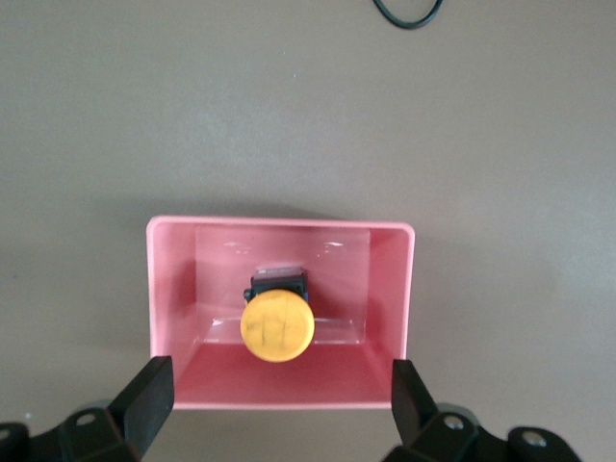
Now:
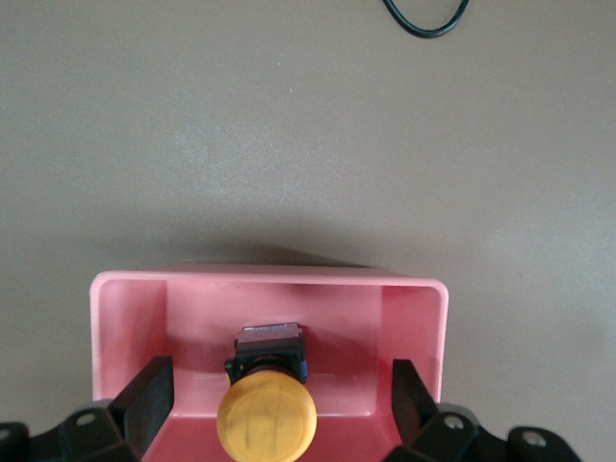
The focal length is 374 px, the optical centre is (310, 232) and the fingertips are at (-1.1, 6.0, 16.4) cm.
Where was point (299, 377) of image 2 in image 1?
[301, 296]
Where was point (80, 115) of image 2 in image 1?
[123, 97]
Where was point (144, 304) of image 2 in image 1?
[181, 247]
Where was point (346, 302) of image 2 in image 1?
[341, 250]
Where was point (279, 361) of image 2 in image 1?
[286, 288]
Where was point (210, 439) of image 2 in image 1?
[232, 357]
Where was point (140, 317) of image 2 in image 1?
[178, 256]
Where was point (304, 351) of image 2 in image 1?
[306, 287]
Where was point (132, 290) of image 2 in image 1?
[173, 234]
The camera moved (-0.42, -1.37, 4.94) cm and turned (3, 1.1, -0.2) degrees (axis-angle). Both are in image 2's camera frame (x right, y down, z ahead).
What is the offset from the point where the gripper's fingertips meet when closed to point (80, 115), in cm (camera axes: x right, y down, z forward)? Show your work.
In image 1: (123, 97)
Lens distortion: small
Without the rotation = (123, 97) rotated by (-3, -1.1, 0.2) degrees = (118, 117)
Disparity in x = 118 - 80 = 38 px
Pixels from centre = 118 - 310 = -192 px
Depth = (focal length · move right - pixels from centre · move ahead) / disparity = (374 · (-0.42) - (-192) · 4.94) / 38 = (-157.08 - (-948.48)) / 38 = 791.4 / 38 = 20.8 cm
Right of the camera ≈ -13.0 cm
Down from the camera ≈ -6.6 cm
From the fingertips = (right, down, depth) - fingertips = (-13.0, -6.6, 20.8) - (-1.1, 6.0, 16.4) = (-11.9, -12.6, 4.4) cm
Is that point where the fingertips would close? no
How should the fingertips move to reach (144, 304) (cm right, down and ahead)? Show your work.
In image 1: (181, 247)
Lens distortion: small
Without the rotation = (181, 247) rotated by (-3, -1.1, 0.2) degrees = (172, 266)
Disparity in y = 266 - 304 = -38 px
Pixels from centre = 266 - 232 = 34 px
Depth = (focal length · move down - pixels from centre · move ahead) / disparity = (374 · (-1.37) - 34 · 4.94) / (-38) = (-512.38 - 167.96) / (-38) = -680.34 / (-38) = 17.9 cm
Right of the camera = (x - centre x) · depth / focal length = (144 - 310) · 17.9 / 374 = -7.9 cm
Down from the camera = (y - centre y) · depth / focal length = (304 - 232) · 17.9 / 374 = 3.4 cm
From the fingertips = (right, down, depth) - fingertips = (-7.9, 3.4, 17.9) - (-1.1, 6.0, 16.4) = (-6.8, -2.6, 1.5) cm
Is that point where the fingertips would close? no
